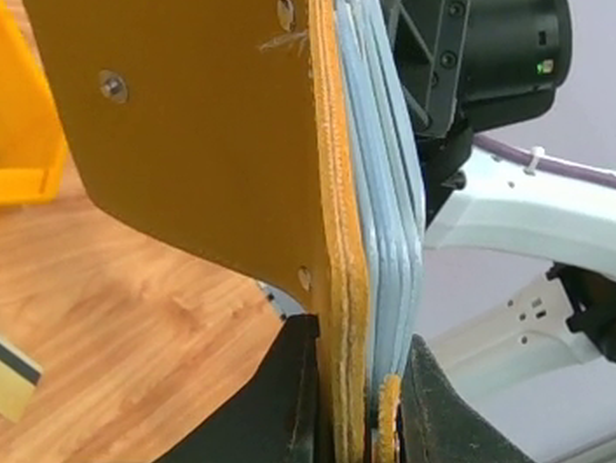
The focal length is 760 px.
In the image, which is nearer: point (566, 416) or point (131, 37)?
point (131, 37)

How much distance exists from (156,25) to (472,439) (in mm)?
91

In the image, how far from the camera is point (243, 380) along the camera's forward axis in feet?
2.535

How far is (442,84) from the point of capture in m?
0.259

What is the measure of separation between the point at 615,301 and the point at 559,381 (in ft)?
1.356

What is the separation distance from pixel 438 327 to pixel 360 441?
2.756ft

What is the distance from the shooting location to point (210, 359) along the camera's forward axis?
0.747 metres

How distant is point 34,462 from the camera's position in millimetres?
526

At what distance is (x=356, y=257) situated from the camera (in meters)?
0.106

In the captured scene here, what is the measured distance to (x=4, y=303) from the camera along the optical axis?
57.8 cm

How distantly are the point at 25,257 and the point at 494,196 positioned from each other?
1.284ft

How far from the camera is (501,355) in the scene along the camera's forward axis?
21.81 inches

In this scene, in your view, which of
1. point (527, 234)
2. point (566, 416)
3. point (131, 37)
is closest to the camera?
point (131, 37)

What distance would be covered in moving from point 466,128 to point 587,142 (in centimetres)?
51.4

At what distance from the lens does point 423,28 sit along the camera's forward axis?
0.822 ft

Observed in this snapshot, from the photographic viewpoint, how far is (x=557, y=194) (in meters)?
0.424

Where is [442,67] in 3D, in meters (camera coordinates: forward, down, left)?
(0.259, -0.057, -0.047)

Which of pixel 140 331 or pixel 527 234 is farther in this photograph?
pixel 140 331

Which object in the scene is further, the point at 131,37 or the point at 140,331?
the point at 140,331

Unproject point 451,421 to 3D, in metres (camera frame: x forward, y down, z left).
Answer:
(0.092, 0.024, -0.018)

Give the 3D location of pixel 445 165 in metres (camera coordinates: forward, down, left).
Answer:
(0.373, -0.033, -0.069)

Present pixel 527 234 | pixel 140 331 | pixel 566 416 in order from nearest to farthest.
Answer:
pixel 527 234 < pixel 140 331 < pixel 566 416

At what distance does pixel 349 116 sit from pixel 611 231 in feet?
1.211
